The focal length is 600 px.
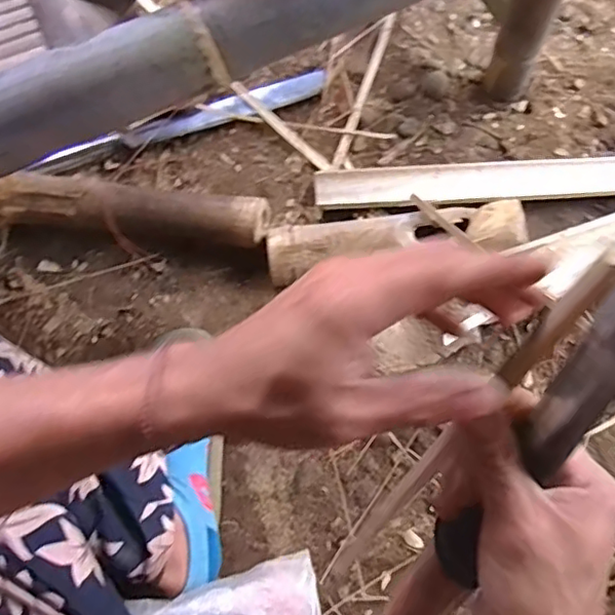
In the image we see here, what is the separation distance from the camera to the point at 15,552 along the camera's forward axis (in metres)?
0.424

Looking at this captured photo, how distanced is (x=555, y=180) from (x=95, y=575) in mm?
654

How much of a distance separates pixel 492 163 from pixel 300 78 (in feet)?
0.975

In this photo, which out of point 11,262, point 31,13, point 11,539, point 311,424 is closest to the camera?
point 311,424

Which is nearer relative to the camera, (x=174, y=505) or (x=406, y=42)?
(x=174, y=505)

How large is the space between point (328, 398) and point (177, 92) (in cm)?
32.9

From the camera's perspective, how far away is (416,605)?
13.70 inches

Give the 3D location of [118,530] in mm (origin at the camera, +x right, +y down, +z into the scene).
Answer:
(-163, 192, 559)

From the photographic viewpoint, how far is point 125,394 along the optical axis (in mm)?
262

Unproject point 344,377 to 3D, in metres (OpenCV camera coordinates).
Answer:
(0.015, 0.026, 0.233)

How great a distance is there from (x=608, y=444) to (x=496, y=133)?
0.416m

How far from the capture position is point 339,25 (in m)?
0.469

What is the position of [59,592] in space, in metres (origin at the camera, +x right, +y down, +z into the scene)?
(-0.163, 0.187, 0.433)

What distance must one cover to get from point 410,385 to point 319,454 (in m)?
0.489

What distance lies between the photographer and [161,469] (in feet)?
2.006

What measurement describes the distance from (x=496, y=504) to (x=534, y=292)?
0.094m

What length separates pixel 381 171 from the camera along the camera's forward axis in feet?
2.546

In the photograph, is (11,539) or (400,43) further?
(400,43)

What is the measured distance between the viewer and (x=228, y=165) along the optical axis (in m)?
0.806

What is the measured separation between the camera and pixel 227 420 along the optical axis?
0.817ft

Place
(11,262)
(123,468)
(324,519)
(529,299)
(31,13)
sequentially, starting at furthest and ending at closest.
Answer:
1. (11,262)
2. (324,519)
3. (123,468)
4. (31,13)
5. (529,299)

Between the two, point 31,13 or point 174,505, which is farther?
point 174,505

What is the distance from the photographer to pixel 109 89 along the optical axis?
44.5 centimetres
